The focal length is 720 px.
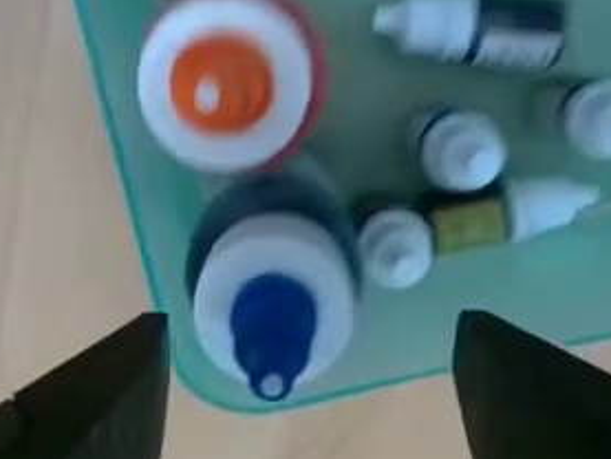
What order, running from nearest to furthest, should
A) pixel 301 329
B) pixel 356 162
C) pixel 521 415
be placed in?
pixel 521 415, pixel 301 329, pixel 356 162

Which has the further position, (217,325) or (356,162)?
(356,162)

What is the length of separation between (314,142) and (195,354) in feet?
0.249

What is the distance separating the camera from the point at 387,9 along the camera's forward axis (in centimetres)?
19.9

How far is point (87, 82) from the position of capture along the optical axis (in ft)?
0.660

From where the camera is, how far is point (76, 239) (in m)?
0.213

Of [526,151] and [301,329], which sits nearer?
[301,329]

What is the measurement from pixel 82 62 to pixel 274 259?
106 millimetres

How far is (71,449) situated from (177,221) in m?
0.152

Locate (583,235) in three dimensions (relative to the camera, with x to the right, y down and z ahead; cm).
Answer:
(8.2, 0.2, 21.9)

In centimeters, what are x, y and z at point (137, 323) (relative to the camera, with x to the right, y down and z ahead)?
(-2.3, 1.3, 9.7)

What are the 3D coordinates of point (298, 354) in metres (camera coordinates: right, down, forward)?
(-0.001, 0.022, 0.124)

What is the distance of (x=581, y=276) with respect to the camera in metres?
0.222

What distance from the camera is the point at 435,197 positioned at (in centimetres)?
21.2

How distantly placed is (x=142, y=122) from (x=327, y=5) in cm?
6.2

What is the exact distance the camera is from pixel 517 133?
0.209 meters

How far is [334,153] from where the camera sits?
209 millimetres

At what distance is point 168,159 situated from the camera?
20.8 cm

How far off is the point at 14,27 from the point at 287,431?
0.488 feet

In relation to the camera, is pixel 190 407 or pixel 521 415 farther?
pixel 190 407

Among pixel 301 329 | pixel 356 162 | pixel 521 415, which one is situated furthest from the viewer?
pixel 356 162

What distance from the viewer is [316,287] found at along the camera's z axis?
130 millimetres
